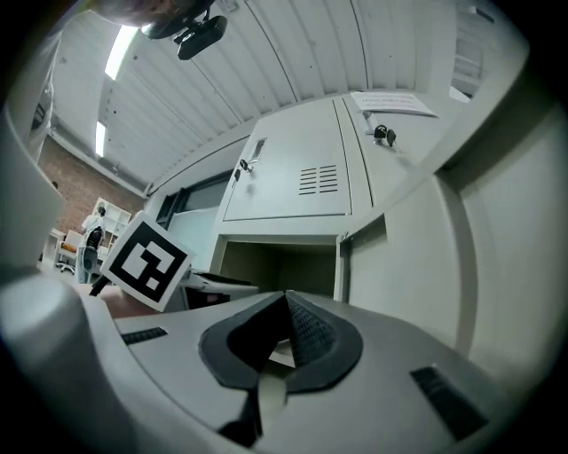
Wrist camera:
Which lies at a shorter distance from the camera: the surface at (389, 203) or the surface at (218, 295)? The surface at (389, 203), by the look of it.
Which has the larger distance to the camera, the surface at (220, 206) or the surface at (224, 108)? The farther one is the surface at (224, 108).
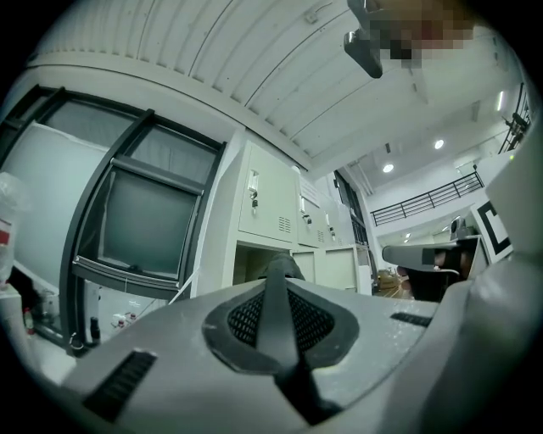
Which lies at a shorter distance from the camera: the surface at (373, 174) or the surface at (277, 141)? The surface at (277, 141), by the look of it.
Which has the larger distance to the camera, the surface at (271, 99) or the surface at (278, 123)? The farther one is the surface at (278, 123).
